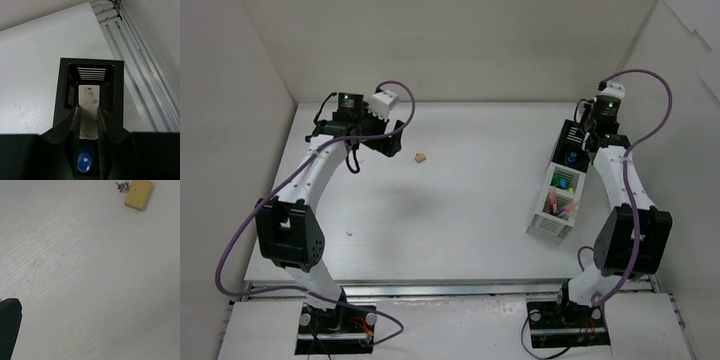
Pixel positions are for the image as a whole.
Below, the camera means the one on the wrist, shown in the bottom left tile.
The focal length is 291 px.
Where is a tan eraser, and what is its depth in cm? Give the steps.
Location: (139, 193)
Opposite edges: (129, 189), (149, 197)
Apparent size = √((149 - 129)² + (197 - 189)²) = 22 px
Physical size ≈ 2.4 cm
Depth = focal length · physical size / apparent size = 291 · 2.4 / 22 = 31.7 cm
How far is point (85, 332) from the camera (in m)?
0.334
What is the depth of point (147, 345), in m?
0.332
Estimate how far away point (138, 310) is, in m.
0.332
